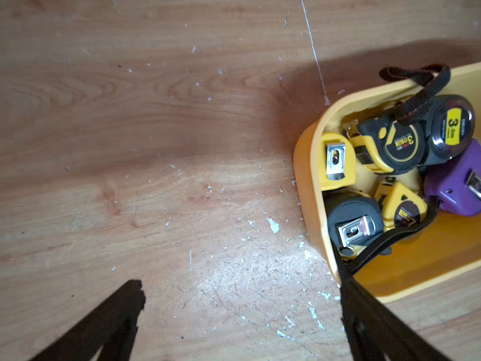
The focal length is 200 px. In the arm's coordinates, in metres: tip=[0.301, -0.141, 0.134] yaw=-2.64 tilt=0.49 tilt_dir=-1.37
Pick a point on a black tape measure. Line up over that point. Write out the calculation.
Black tape measure: pixel (352, 209)
Going straight down, the gripper lands at: (219, 226)
Gap right in the picture: about 0.113 m
Gap up in the picture: about 0.021 m
Picture right, in the arm's axes = (cos(yaw), sin(yaw)) = (cos(-2.64), sin(-2.64)) = (-0.877, -0.481)
Picture up, in the arm's axes = (-sin(yaw), cos(yaw)) = (0.481, -0.877)
Move = gap right * picture right + gap up * picture up = 0.113 * (-0.877, -0.481) + 0.021 * (0.481, -0.877) = (-0.089, -0.073) m
Goal = tip + move = (0.301, -0.141) + (-0.089, -0.073) = (0.212, -0.214) m
Distance to move = sqrt((-0.089)^2 + (-0.073)^2) = 0.115 m
Lined up to begin with (within 0.02 m)? 0.115 >= 0.02, so no
